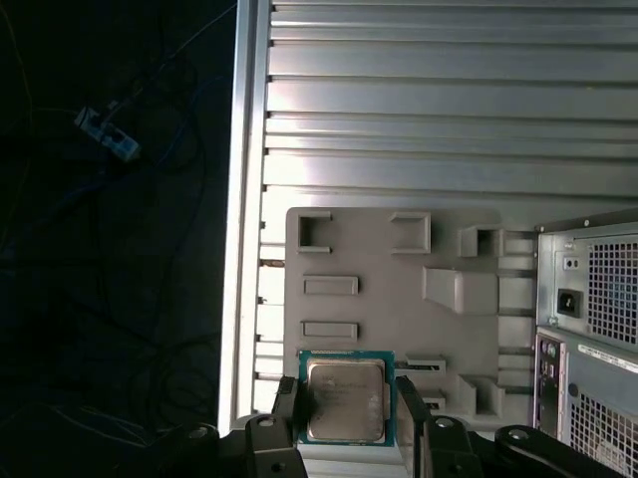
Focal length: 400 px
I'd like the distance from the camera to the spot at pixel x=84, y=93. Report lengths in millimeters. The depth is 1312 mm.
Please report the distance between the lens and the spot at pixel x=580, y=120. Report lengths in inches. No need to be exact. Roughly 16 in.
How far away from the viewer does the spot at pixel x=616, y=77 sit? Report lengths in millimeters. Approximately 405 mm.
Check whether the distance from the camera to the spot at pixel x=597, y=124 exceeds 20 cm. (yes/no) yes
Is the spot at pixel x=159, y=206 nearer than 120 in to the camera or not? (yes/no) yes
